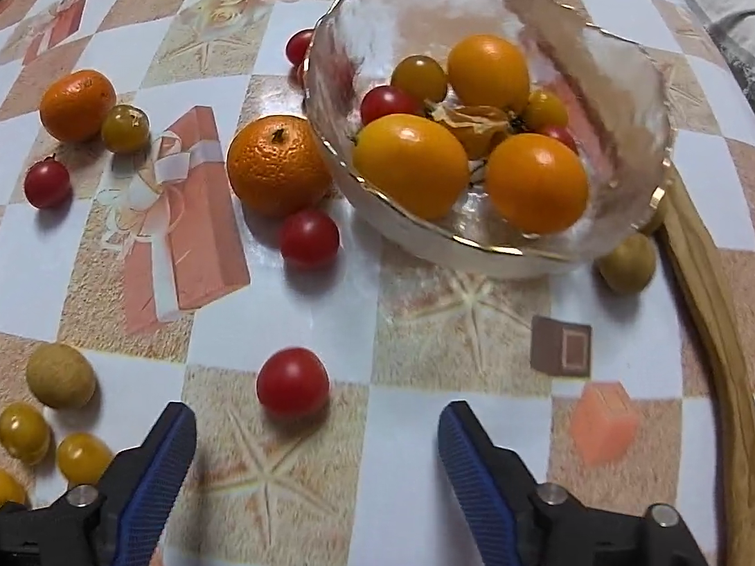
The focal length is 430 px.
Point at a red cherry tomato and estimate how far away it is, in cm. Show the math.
Location: (292, 382)
Edges: (258, 399), (328, 376)
Size in the image = √((328 - 258)² + (399 - 376)²) = 74 px
Physical size ≈ 2.2 cm
Depth = focal length · physical size / size in the image = 430 · 2.2 / 74 = 12.8 cm
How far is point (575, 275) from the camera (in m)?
0.14
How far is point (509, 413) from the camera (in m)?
0.13
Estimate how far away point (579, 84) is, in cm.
14.1
